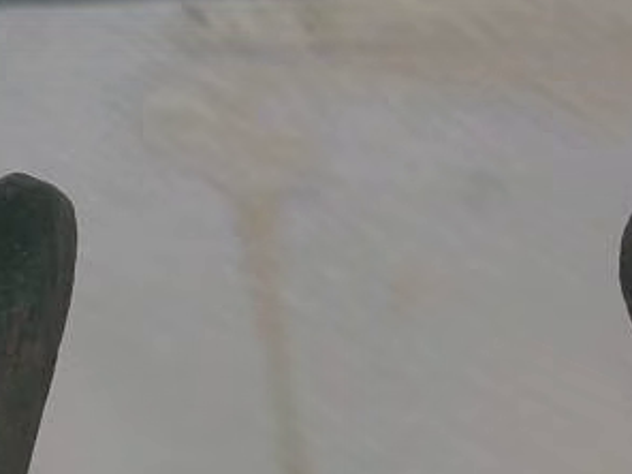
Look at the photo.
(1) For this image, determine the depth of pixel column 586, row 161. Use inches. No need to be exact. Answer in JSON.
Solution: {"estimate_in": 7}
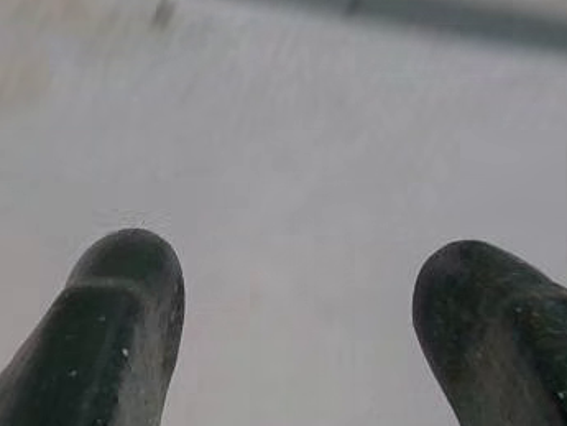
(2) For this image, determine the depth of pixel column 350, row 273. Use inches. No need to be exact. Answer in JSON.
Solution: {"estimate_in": 10}
